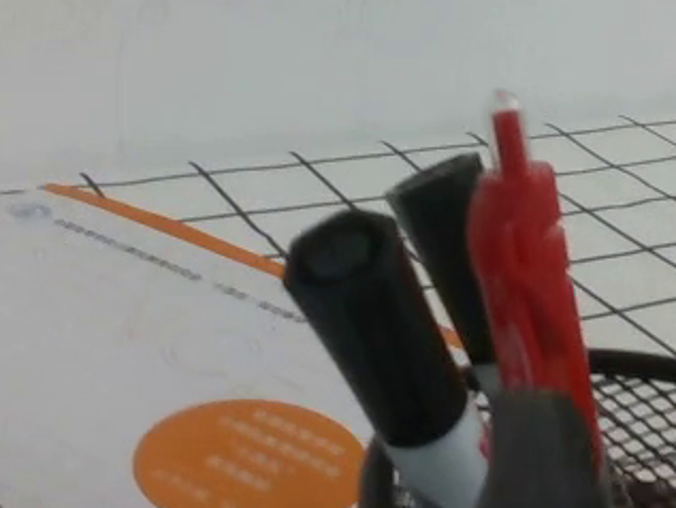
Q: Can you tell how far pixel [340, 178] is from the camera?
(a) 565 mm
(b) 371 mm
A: a
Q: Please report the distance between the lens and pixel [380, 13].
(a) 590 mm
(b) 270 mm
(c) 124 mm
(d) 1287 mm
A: a
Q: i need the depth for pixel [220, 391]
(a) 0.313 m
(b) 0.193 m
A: a
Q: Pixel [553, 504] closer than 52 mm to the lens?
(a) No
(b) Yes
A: a
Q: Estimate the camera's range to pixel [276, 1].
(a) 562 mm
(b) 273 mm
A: a
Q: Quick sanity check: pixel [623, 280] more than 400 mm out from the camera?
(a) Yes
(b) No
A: a
